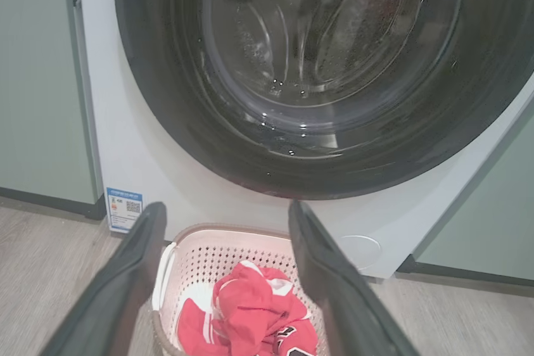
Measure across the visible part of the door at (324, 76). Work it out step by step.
Actual size: about 48.1 cm
Edge pixels: (134, 76), (527, 76)
Size in the image = 527 - 134 = 393 px
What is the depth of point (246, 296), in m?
0.457
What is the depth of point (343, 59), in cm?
42.6
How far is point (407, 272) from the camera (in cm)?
72.5
